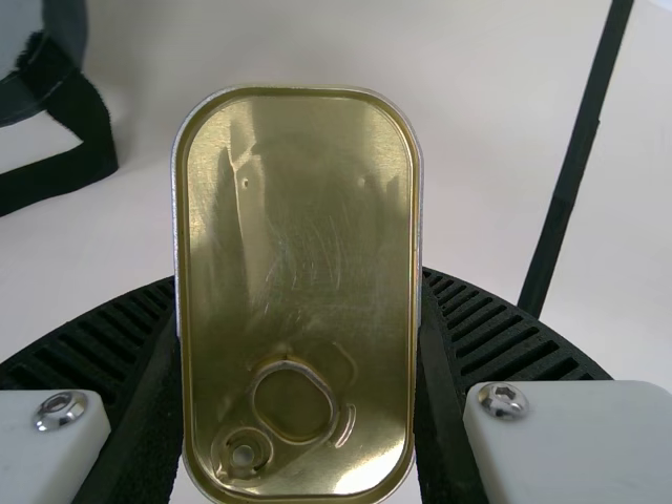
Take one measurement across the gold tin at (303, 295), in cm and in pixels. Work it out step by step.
Real size ≈ 5.1 cm
Endpoints: (177, 295), (418, 295)
Size in pixels = 418 − 177 = 241 px
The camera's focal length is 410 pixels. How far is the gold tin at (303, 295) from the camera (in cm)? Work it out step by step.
Depth = focal length × real size ÷ size in pixels = 410 × 5.1 ÷ 241 = 8.7 cm
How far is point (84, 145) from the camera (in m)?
0.253
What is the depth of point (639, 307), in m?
0.312
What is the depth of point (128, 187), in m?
0.261
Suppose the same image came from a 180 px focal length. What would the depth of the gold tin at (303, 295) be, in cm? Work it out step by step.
Depth = focal length × real size ÷ size in pixels = 180 × 5.1 ÷ 241 = 3.8 cm
